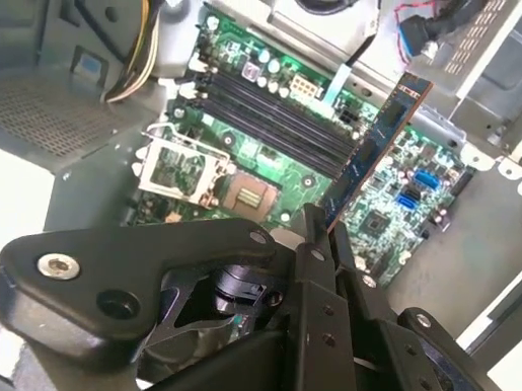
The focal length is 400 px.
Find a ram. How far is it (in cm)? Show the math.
Pixel: (373, 152)
Edges: (326, 213), (419, 78)
Span in the image = sqrt((419 - 326)**2 + (213 - 78)**2) = 164 px
Actual span ~ 5.8 cm
Depth = focal length * actual span / span in the image = 400 * 5.8 / 164 = 14.1 cm
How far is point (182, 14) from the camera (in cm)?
29.6
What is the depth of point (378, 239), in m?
0.369
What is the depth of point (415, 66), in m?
0.286
